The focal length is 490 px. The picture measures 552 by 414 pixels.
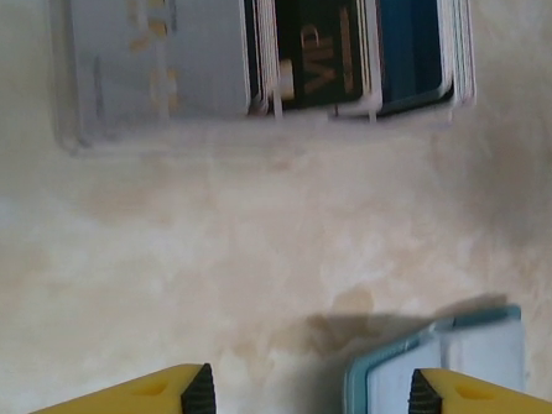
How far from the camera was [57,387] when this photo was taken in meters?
0.158

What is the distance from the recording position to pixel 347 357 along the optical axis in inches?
8.78

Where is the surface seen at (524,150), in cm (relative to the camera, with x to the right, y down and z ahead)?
(16.4, -3.8, 31.1)

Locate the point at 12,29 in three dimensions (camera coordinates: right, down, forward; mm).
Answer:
(-81, -55, 155)

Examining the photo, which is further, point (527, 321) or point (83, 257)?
point (527, 321)

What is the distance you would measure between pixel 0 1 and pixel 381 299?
0.192 m

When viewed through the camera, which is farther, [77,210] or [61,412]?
[77,210]

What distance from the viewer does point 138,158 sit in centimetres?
17.4

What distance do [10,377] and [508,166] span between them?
284 millimetres

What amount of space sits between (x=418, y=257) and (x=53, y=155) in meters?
0.178

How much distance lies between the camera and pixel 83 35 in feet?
0.516

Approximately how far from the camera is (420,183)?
0.254 metres

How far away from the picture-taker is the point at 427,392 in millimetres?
80

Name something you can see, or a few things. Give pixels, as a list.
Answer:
- clear stand (67, 129)

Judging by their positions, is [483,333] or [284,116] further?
[483,333]

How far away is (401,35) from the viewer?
14.6 centimetres

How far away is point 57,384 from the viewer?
0.518 ft

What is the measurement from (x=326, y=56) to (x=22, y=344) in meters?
0.128
